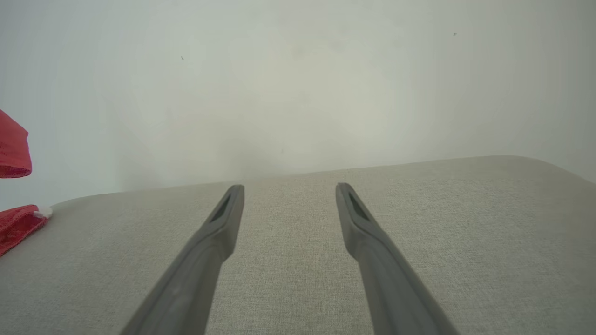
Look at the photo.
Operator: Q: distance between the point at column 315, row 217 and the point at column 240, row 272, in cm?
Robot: Close to 11 cm.
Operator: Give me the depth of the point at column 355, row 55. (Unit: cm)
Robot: It's about 48 cm away.
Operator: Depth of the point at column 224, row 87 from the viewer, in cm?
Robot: Estimated at 54 cm.
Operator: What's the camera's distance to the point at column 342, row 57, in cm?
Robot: About 49 cm.
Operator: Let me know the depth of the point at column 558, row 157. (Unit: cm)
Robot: About 53 cm.
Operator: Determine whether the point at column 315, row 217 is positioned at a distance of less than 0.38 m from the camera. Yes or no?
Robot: yes
